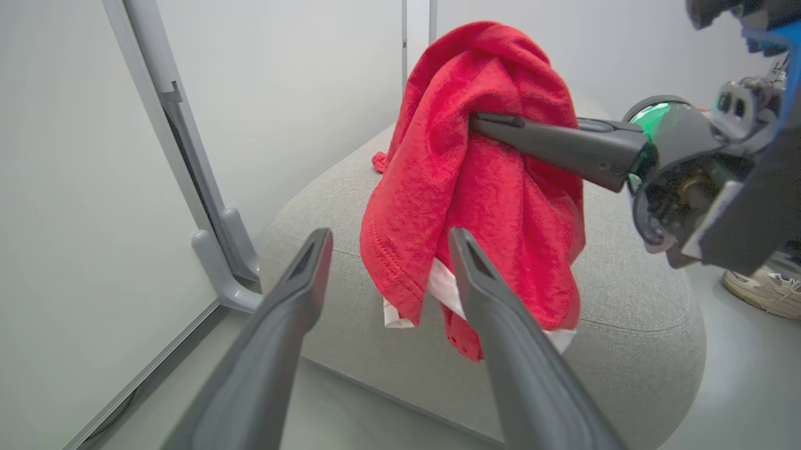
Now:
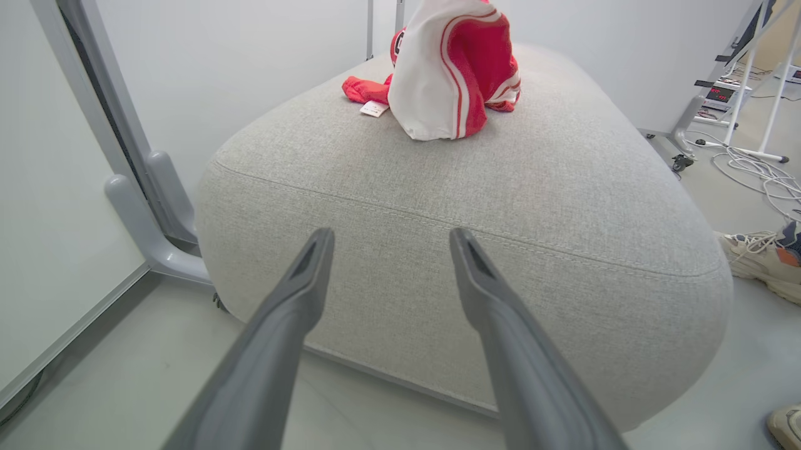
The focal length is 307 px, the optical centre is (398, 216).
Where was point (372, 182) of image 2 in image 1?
hidden
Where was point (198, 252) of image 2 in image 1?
[258, 289]
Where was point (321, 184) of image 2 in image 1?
[352, 248]
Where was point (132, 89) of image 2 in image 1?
[213, 163]
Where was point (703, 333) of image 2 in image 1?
[667, 381]
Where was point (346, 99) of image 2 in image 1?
[375, 170]
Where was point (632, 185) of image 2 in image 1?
[608, 247]
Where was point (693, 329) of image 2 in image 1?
[656, 377]
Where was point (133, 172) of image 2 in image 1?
[212, 226]
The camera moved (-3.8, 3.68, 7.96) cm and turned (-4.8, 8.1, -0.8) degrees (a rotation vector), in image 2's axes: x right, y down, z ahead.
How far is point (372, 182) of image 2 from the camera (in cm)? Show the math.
Match in image 1: hidden, so can't triangulate
Depth by eye ≈ 27.9 cm
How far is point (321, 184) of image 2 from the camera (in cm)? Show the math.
Match in image 1: (352, 248)
Lens distortion: small
Without the rotation = (352, 248) rotated by (4.8, -8.1, 0.8) degrees = (306, 222)
Shift in y = 222 - 184 = 38 px
Pixels from centre = 222 - 216 = 6 px
Depth = (focal length * move down - pixels from centre * move ahead) / shift = (307 * 3.68 - 6 * 7.96) / 38 = (1129.76 - 47.76) / 38 = 1082 / 38 = 28.5 cm
